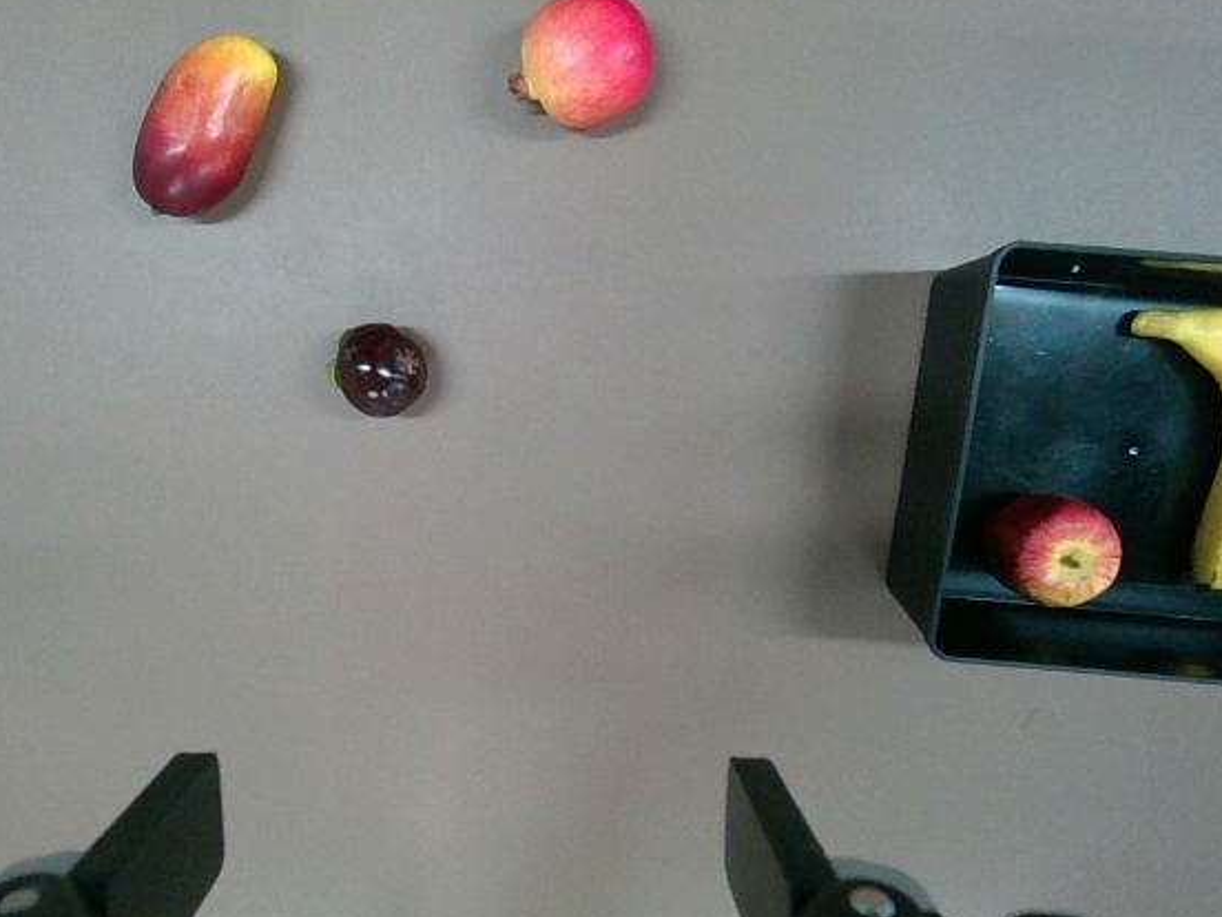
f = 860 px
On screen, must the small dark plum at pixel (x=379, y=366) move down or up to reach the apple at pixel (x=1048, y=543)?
down
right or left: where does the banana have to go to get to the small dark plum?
left
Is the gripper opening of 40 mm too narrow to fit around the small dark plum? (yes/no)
yes
